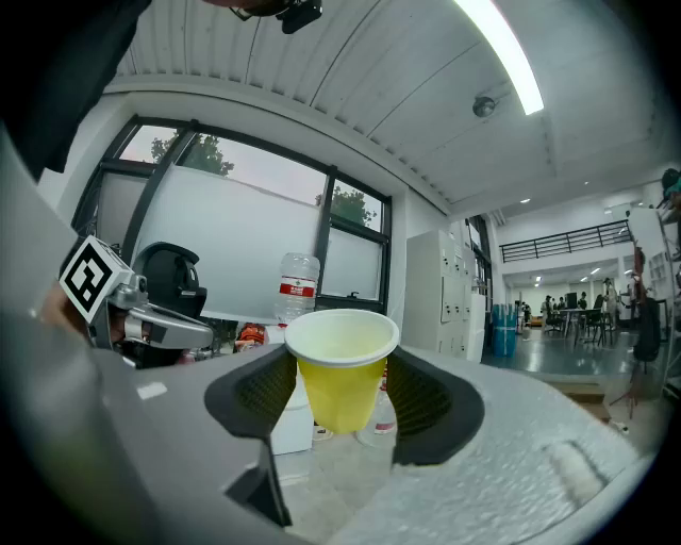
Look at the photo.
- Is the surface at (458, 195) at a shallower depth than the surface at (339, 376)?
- no
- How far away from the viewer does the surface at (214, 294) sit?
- It's roughly 3.5 feet from the lens.
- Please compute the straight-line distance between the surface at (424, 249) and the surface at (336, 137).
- Straight line: 4.6 feet.
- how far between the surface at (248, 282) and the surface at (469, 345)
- It's about 8.0 feet.
